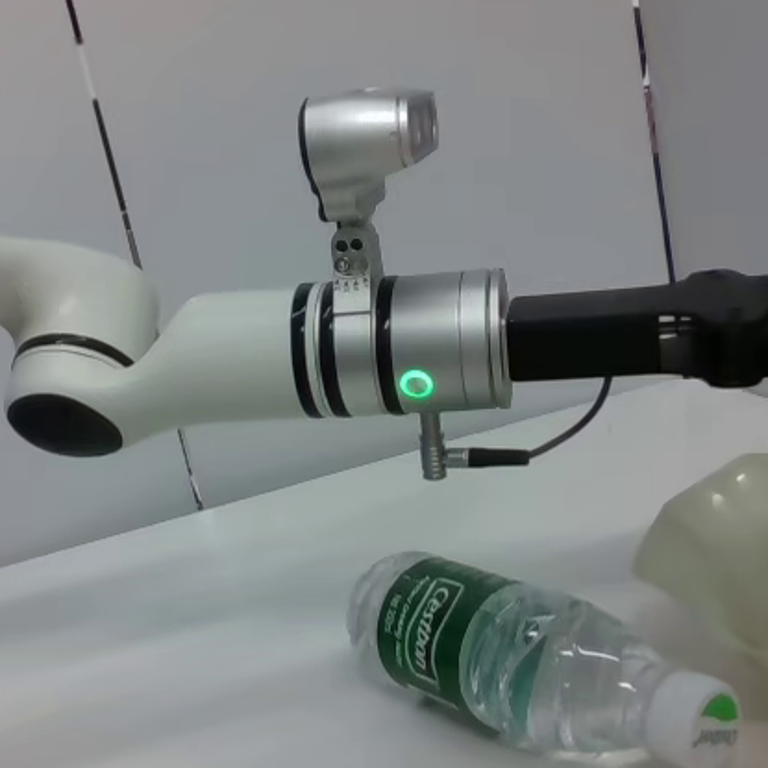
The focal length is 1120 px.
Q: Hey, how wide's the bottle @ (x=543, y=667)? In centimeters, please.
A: 6.2 centimetres.
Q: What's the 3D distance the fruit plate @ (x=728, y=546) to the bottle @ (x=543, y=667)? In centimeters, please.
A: 14.6 centimetres.
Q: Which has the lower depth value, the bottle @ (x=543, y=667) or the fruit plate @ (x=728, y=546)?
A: The bottle.
